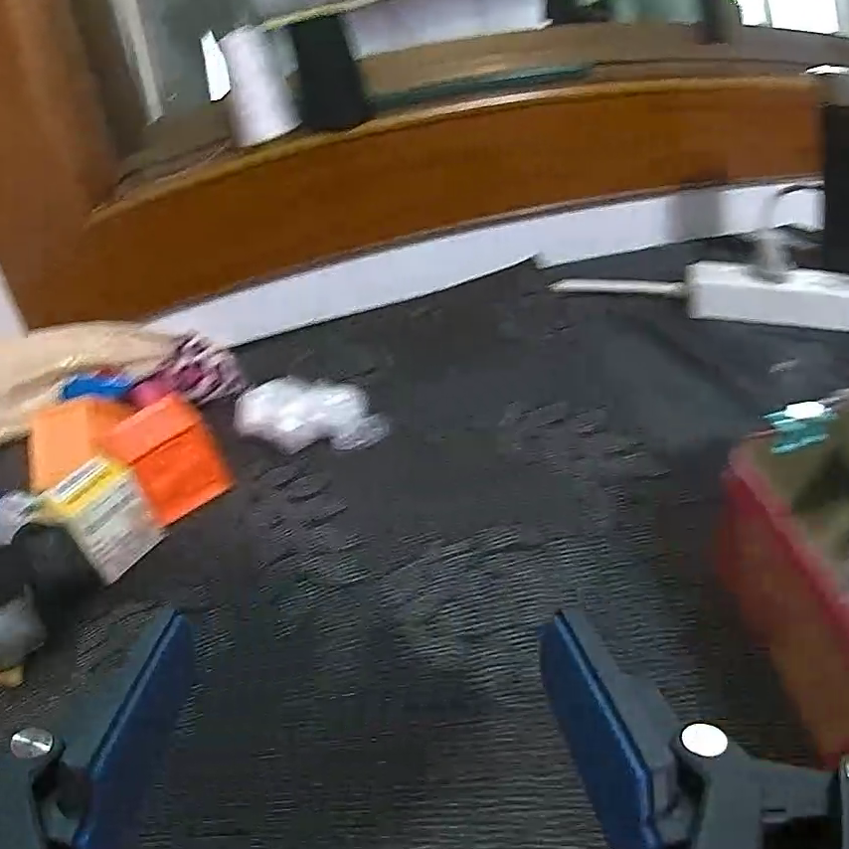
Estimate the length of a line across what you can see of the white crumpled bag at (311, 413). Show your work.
Real size ≈ 4.0 cm
Edges: (311, 381), (311, 445)
Size in the image = 445 − 381 = 64 px
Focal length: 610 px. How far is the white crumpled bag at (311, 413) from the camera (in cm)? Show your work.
Depth = focal length × real size ÷ size in the image = 610 × 4.0 ÷ 64 = 38.1 cm
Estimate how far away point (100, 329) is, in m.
0.530
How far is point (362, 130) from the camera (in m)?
0.462
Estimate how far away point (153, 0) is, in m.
1.170
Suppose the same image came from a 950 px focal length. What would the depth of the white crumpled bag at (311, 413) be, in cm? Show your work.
Depth = focal length × real size ÷ size in the image = 950 × 4.0 ÷ 64 = 59.4 cm
